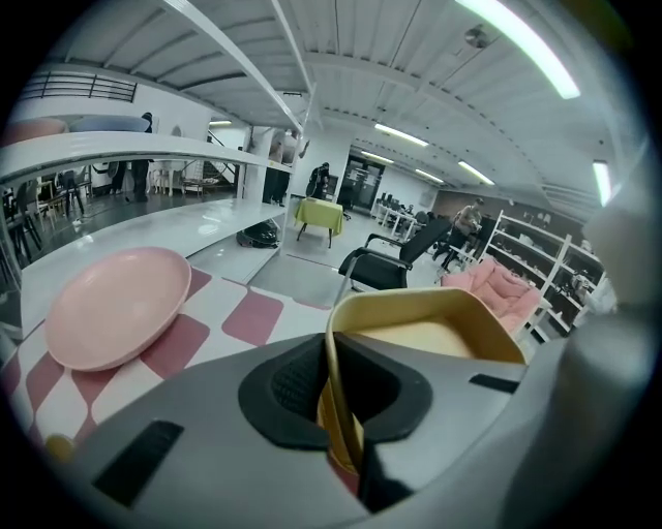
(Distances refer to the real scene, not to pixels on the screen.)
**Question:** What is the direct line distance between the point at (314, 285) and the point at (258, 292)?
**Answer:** approx 137.3 cm

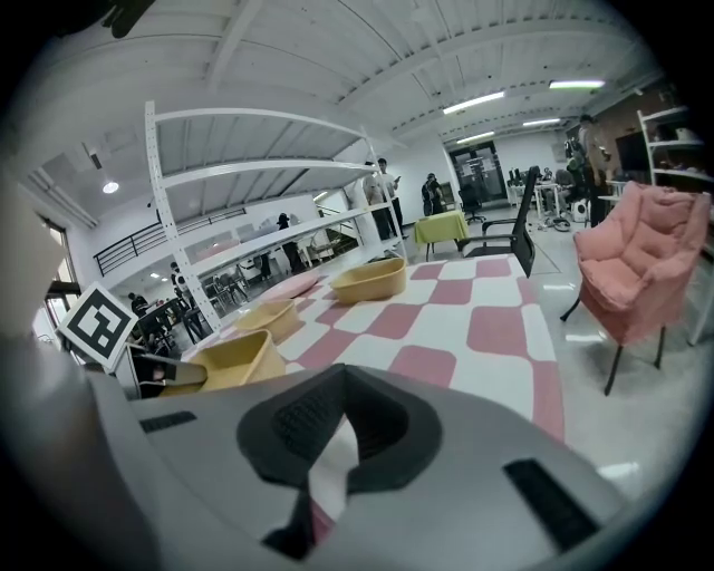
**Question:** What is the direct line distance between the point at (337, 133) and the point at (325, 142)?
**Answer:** approx 17.7 cm

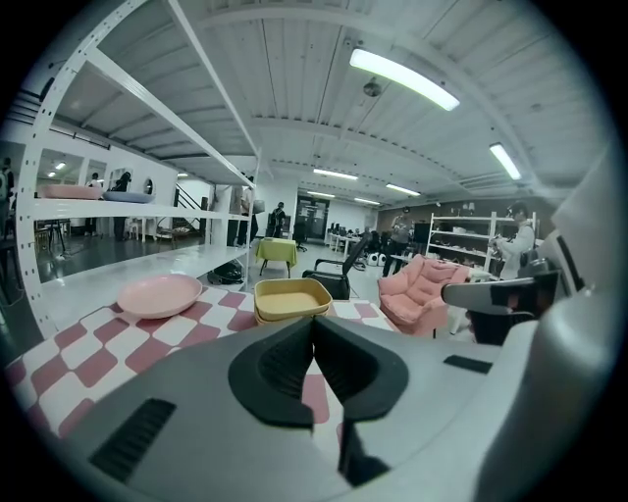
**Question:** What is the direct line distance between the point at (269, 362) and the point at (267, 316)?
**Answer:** approx 22.9 cm

